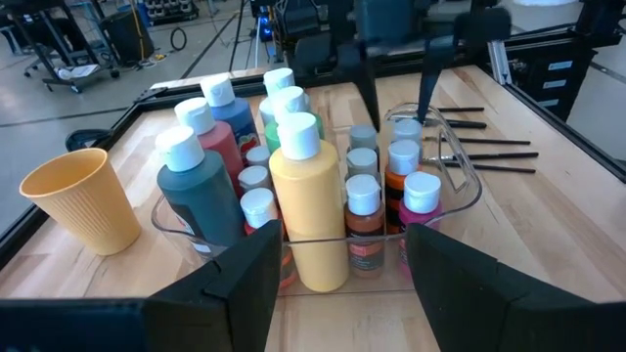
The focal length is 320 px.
Operator: How far does pixel (567,260) lie from the point of view of this shot?
Robot: 28.5 cm.
Operator: For pixel (496,187) and pixel (283,271), whose distance to the camera is larger?
Robot: Pixel (496,187).
Operator: Quick one: depth of pixel (550,175)?
Robot: 37.2 cm.
Operator: Along the viewing direction, how far away is pixel (13,179)?
Robot: 222.7 cm.
Operator: Distance from camera: which is greater, pixel (72,67) or pixel (221,178)?
Robot: Pixel (72,67).
Operator: Tell me the distance between pixel (13,179) and pixel (550,175).
Robot: 305.6 cm.
Operator: Can you measure pixel (72,67) to pixel (221,178)?
Robot: 450.4 cm.
